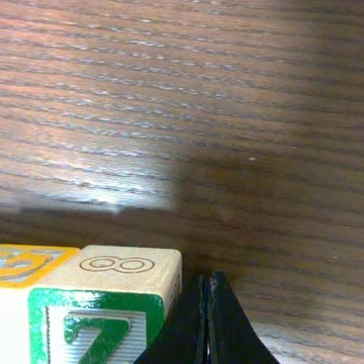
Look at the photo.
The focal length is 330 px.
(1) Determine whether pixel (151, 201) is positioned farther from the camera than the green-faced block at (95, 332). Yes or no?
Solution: Yes.
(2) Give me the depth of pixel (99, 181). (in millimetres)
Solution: 99 mm.
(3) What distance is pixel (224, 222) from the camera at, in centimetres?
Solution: 9.5 cm.
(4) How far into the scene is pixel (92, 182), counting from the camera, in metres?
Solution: 0.099 m.
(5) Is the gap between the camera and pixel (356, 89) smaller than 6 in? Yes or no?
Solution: Yes.
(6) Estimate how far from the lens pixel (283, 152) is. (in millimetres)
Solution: 91 mm.
